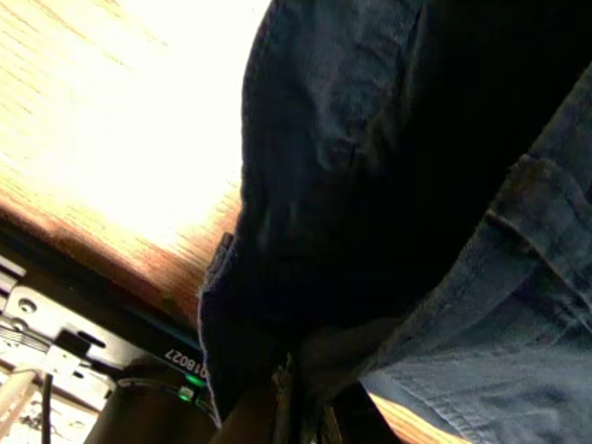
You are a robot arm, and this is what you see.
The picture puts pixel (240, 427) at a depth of 6 centimetres.
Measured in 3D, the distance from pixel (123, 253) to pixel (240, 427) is 19 centimetres.
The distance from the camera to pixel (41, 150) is 20 centimetres.
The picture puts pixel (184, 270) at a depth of 23 centimetres.
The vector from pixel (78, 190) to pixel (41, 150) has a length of 2 centimetres.
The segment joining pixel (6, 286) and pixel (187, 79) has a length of 15 centimetres.
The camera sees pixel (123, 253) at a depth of 23 centimetres.
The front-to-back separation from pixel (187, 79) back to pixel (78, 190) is 4 centimetres.
